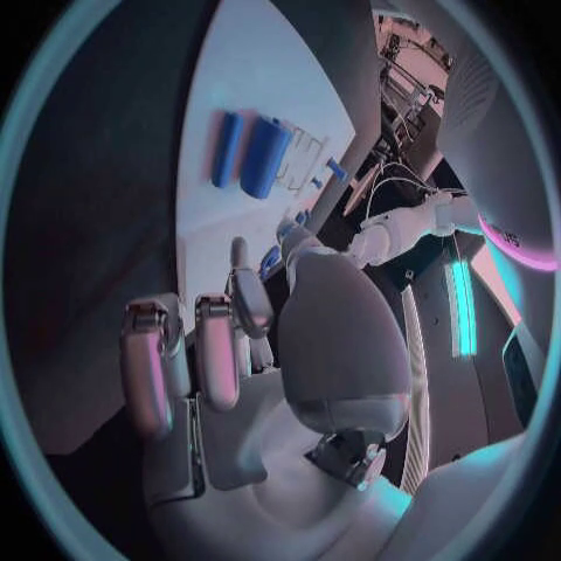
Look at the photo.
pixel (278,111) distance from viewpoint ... 12.1 cm.
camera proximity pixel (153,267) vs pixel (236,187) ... Pixel (153,267).
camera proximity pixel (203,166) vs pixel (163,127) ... Pixel (163,127).
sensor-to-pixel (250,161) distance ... 12.6 cm.
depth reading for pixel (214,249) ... 19.7 cm.
